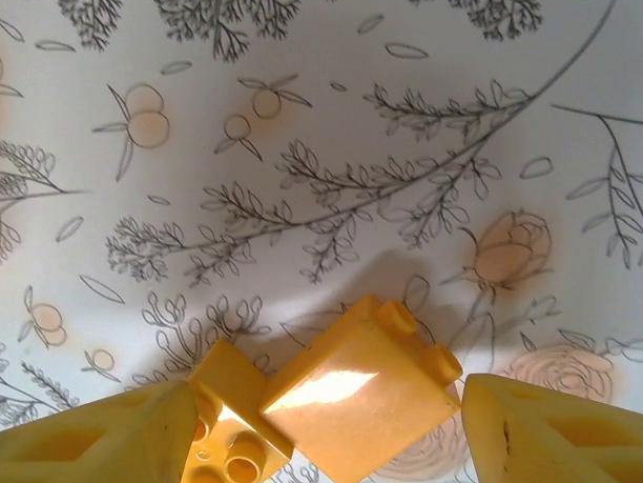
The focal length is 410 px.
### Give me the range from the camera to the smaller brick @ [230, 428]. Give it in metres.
Looks like 0.099 m.

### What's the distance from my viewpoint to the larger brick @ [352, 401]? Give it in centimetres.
Somewhere near 9.7 cm.

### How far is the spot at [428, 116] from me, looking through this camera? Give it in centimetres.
Around 9.1 cm.

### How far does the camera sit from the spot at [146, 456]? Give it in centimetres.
Looks like 7.1 cm.

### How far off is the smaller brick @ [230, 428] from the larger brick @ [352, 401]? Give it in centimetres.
I'd say 3.0 cm.

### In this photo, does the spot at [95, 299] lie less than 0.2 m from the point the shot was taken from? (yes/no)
Yes.

